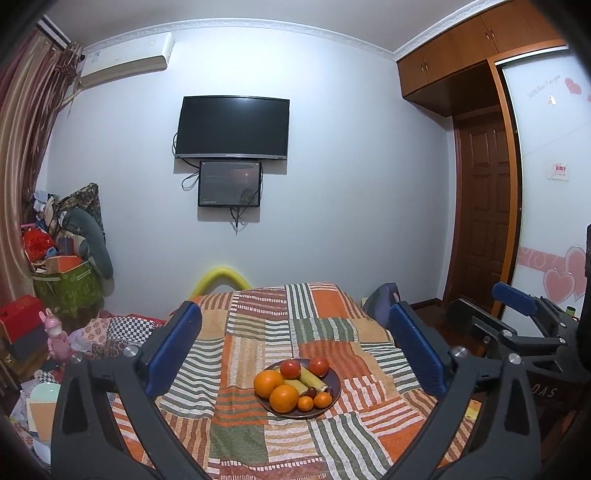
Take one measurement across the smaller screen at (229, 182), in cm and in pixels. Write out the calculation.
True span ≈ 29.8 cm
Edge pixels: (229, 209), (230, 161)
Apparent span = √((230 - 229)² + (209 - 161)²) = 48 px
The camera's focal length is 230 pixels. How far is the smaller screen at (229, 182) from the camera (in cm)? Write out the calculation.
Distance from the camera = focal length · true span / apparent span = 230 · 29.8 / 48 = 142.8 cm
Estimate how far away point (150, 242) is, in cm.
131.5
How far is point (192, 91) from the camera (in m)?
1.22
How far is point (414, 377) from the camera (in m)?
0.43
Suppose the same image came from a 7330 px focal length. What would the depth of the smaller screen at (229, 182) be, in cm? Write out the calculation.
Distance from the camera = focal length · true span / apparent span = 7330 · 29.8 / 48 = 4550.7 cm
